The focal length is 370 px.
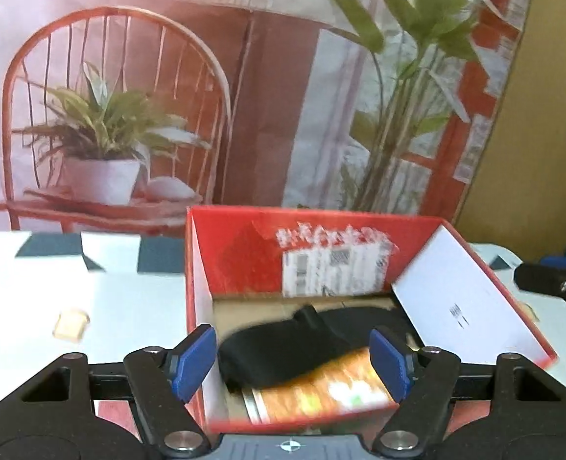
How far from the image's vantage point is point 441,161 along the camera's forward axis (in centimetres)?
61.1

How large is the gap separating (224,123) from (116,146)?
0.167 metres

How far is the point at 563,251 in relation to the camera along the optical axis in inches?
24.15

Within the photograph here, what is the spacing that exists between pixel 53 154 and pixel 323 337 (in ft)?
1.575

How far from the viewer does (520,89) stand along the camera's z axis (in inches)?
21.03

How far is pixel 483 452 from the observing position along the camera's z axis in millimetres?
48

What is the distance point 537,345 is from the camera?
0.241 meters

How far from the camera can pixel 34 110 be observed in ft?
1.451

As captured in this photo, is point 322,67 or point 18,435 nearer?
point 18,435

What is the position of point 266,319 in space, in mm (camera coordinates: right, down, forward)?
(-17, 92, 372)

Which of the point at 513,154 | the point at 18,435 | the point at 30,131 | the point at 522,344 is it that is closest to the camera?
the point at 18,435

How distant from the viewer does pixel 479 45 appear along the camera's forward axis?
1.612 feet

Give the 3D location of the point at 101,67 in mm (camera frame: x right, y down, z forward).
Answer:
(-255, -229, 435)

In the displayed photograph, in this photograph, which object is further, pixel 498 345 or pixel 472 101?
pixel 472 101

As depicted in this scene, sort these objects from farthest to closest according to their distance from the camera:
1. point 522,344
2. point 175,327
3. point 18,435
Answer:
point 175,327 → point 522,344 → point 18,435

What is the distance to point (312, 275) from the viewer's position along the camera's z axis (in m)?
0.386

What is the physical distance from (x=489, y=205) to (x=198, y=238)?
1.962 feet

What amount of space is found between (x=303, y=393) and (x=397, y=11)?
0.510 metres

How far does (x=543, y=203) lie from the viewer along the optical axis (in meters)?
0.628

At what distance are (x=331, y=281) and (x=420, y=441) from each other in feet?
1.127

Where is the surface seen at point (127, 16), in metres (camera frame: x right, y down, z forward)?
(-0.211, -0.288, 0.403)

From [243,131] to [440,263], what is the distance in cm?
33.3

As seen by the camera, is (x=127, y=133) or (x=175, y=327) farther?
(x=127, y=133)
